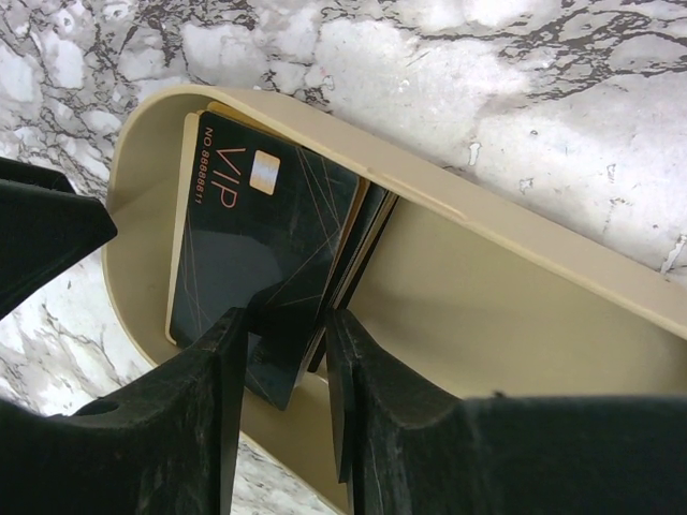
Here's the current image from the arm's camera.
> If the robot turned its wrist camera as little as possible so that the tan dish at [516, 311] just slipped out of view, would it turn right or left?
left
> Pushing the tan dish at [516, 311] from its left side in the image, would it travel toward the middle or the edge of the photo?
the edge
